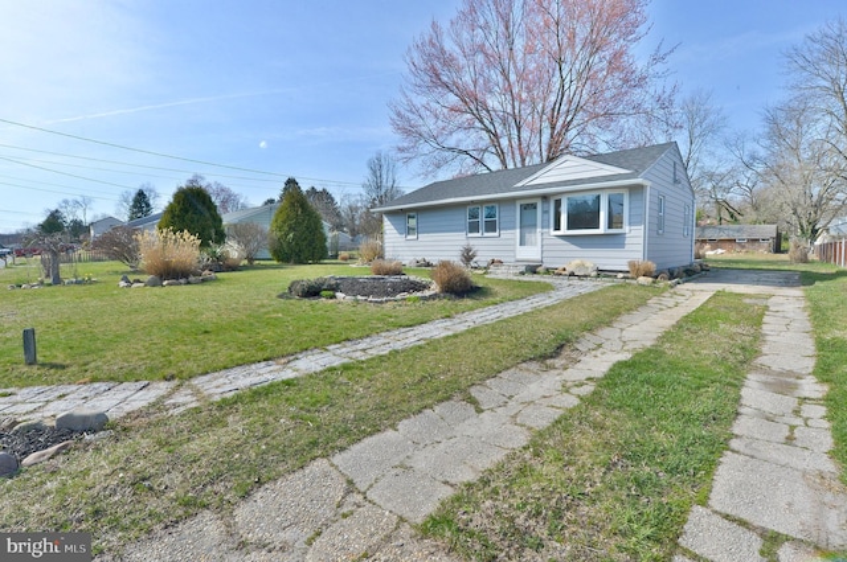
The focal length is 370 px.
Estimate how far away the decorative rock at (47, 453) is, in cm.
208.6
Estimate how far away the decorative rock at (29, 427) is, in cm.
238.3
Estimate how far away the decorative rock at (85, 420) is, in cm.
240.0
